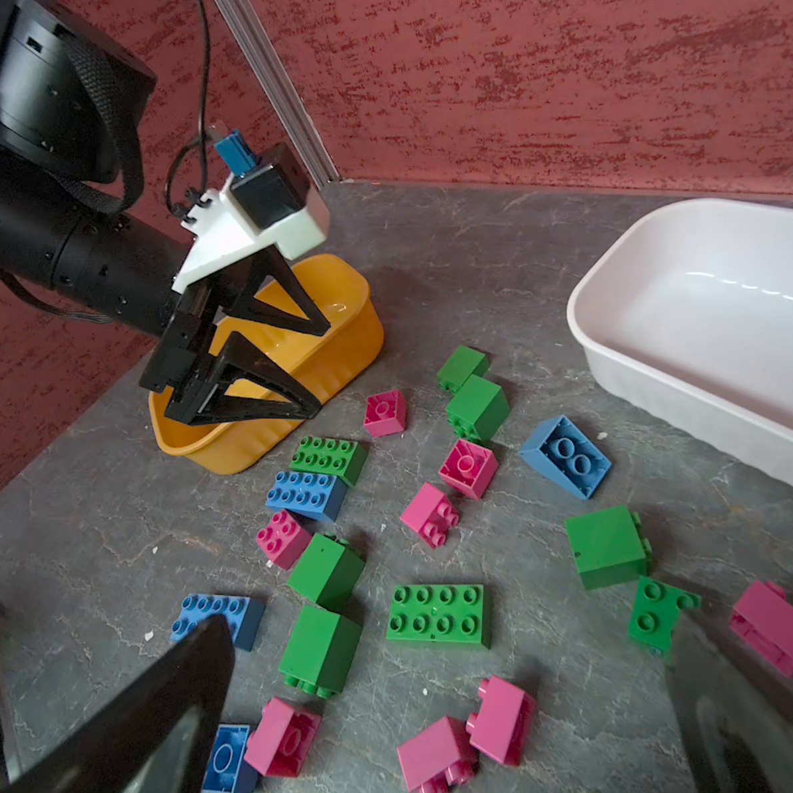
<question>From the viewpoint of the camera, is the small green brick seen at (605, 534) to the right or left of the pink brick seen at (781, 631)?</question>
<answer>Left</answer>
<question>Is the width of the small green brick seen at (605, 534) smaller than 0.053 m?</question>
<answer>Yes</answer>
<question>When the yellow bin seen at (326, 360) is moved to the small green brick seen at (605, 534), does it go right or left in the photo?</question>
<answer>Right</answer>
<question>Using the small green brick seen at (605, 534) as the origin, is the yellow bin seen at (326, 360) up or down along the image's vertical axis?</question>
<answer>Up</answer>
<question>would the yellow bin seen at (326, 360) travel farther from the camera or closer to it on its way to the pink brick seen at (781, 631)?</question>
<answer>Closer</answer>
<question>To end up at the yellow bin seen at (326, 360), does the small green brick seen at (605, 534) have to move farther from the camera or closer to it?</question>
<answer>Farther</answer>
